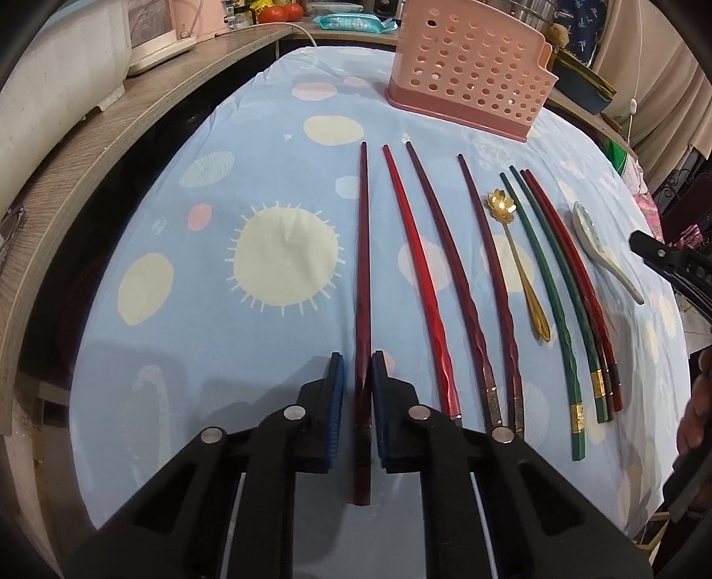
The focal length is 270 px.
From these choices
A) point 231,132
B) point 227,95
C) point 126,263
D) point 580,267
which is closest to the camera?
point 126,263

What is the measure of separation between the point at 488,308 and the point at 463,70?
236mm

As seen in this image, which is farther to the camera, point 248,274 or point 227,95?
point 227,95

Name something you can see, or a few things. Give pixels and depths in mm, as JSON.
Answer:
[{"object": "cloth", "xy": [222, 329], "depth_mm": 125}, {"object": "pink holder", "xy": [467, 75], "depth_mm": 197}]

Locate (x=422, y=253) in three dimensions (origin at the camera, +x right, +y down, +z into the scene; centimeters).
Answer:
(3.9, -2.1, 15.7)

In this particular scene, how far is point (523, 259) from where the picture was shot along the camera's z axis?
17.0 centimetres

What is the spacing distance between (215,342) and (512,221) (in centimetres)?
21.7

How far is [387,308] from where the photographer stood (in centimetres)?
14.1

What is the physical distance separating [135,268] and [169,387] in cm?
8.3

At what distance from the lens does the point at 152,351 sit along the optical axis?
11.5 cm

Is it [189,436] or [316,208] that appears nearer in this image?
[189,436]

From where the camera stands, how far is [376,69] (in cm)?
30.1

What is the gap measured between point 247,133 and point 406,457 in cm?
25.0

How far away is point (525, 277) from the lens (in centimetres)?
16.2

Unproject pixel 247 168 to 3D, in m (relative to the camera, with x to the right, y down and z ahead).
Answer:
(-0.081, -0.089, 0.178)

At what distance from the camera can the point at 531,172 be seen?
0.220 m

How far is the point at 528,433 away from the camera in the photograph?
0.379ft

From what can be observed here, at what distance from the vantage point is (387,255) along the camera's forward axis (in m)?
0.155
